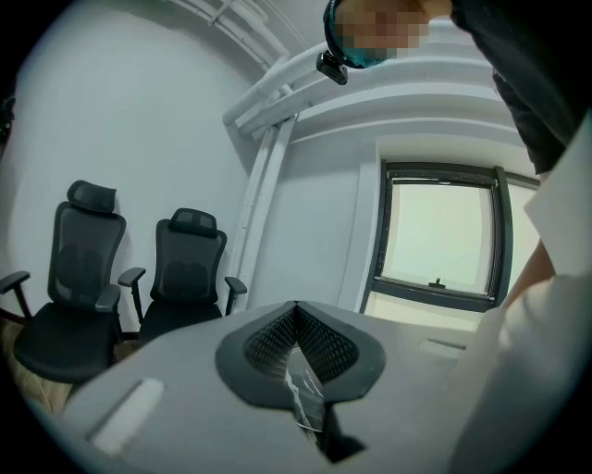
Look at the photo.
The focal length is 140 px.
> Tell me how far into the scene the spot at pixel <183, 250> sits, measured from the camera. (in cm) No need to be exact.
84 centimeters
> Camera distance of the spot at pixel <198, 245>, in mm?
919 millimeters
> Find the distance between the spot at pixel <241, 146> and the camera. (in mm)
1197 millimeters
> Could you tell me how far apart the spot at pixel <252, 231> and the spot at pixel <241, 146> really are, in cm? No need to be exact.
94 centimeters
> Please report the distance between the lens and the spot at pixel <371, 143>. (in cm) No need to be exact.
72 centimeters
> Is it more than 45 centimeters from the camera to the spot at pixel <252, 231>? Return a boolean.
true
